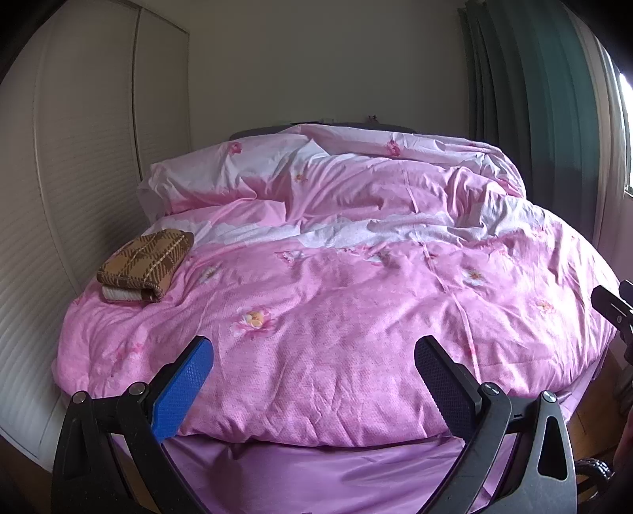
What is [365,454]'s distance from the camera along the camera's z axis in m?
0.253

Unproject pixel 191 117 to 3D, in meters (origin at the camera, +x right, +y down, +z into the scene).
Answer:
(-1.272, -1.571, 1.944)

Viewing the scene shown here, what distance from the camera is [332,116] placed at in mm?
2040

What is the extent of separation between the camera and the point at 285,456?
24.9 cm

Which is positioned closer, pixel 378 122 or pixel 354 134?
pixel 354 134

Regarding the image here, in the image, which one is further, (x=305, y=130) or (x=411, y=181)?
(x=305, y=130)

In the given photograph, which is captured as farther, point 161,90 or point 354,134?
point 161,90

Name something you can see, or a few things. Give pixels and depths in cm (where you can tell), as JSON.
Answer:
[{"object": "folded brown plaid garment", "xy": [144, 263], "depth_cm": 44.6}, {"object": "slatted wardrobe doors", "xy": [79, 178]}, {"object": "rumpled pink duvet", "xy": [356, 316], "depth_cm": 37.1}]

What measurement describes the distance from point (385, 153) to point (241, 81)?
2029 mm

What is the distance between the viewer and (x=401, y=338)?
0.337 metres

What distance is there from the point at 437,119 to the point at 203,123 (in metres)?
2.440

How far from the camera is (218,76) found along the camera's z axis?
1743 millimetres

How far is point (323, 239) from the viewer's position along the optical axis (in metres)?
0.614

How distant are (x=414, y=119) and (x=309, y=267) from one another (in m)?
2.379

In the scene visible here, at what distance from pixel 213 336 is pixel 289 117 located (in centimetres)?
231.7

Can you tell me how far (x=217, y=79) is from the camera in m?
1.756

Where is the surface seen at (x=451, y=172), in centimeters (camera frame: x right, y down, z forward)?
(47.6, -33.0, 69.8)

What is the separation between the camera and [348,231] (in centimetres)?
62.6
